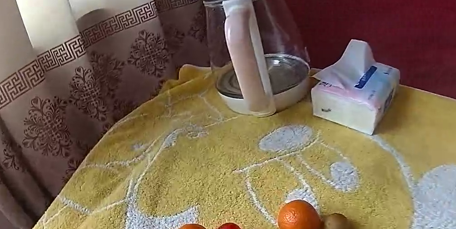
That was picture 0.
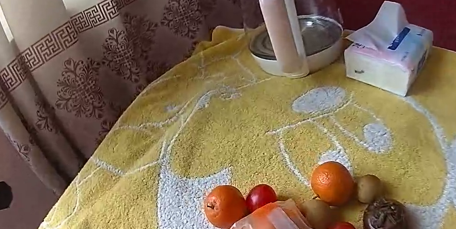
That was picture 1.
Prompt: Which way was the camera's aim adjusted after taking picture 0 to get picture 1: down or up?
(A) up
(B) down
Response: (B) down

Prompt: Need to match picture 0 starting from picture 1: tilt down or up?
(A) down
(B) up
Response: (B) up

